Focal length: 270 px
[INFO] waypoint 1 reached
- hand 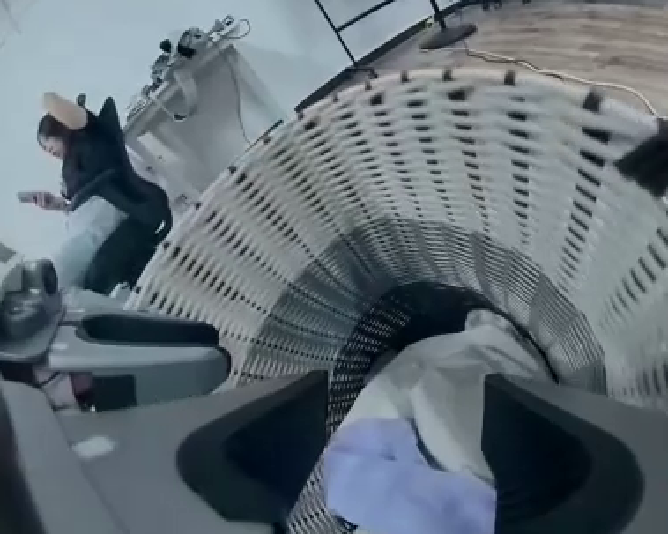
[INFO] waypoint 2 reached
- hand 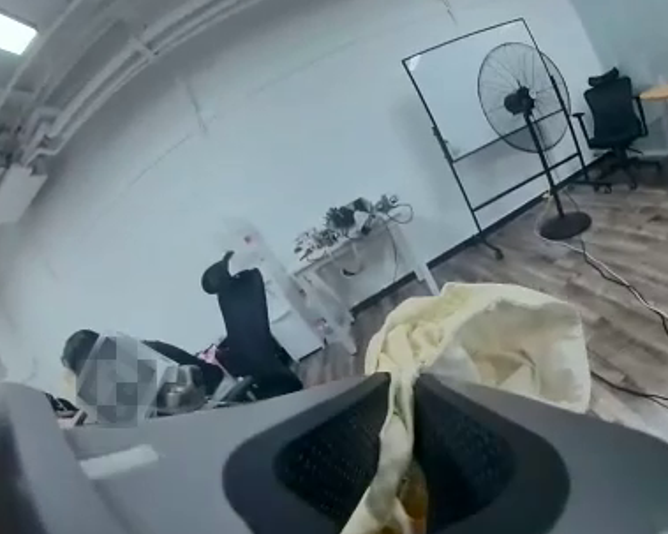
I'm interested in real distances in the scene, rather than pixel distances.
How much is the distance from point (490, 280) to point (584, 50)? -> ~105.8 inches
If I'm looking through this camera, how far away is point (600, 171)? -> ~66.4 inches
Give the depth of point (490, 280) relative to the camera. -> ~62.9 inches
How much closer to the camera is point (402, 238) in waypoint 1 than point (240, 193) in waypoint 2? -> 74.3 inches
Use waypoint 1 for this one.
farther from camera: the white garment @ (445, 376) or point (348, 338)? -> Point (348, 338)
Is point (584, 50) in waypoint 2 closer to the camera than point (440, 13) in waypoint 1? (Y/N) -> N
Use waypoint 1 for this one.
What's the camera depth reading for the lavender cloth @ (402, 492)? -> ~8.1 inches
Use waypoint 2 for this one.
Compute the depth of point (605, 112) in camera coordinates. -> ~54.1 inches
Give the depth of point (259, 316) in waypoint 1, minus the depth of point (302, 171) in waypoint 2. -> -71.5 inches
